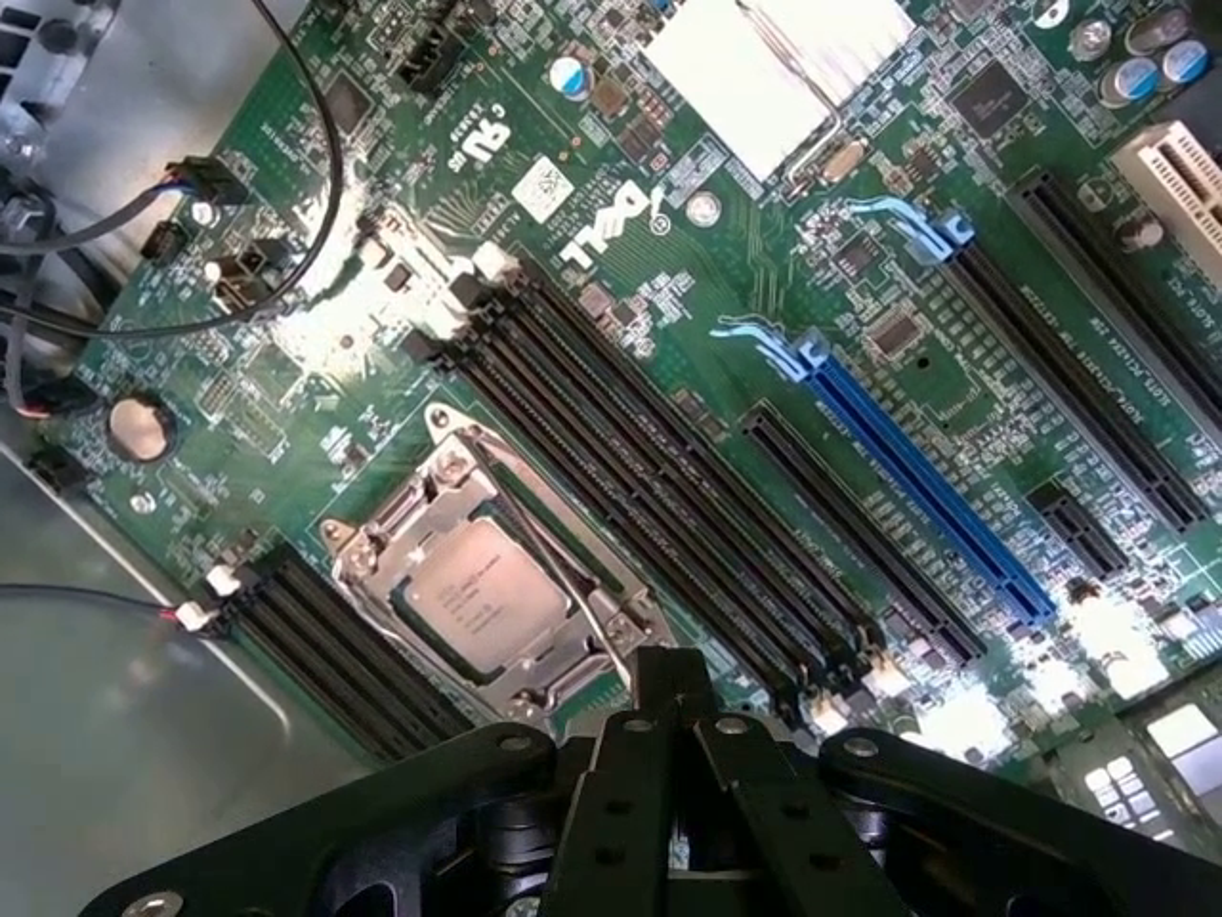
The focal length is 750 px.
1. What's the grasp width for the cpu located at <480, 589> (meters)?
0.042 m
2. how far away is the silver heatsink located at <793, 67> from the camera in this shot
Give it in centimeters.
16.8 cm
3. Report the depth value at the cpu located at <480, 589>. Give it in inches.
8.9 in
